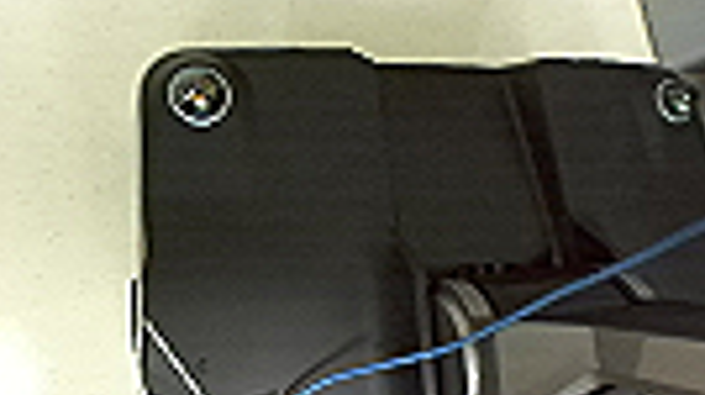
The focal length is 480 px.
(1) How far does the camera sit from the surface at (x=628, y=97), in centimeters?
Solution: 55.9 centimeters.
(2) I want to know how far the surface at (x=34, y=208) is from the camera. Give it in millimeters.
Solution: 649 millimeters.
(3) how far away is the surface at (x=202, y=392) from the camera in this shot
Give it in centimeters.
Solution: 37.8 centimeters.
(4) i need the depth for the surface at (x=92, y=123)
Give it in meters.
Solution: 0.683 meters.
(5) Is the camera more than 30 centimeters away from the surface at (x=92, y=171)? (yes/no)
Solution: Yes.
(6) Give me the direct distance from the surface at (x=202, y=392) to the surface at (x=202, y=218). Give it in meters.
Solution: 0.143 meters.
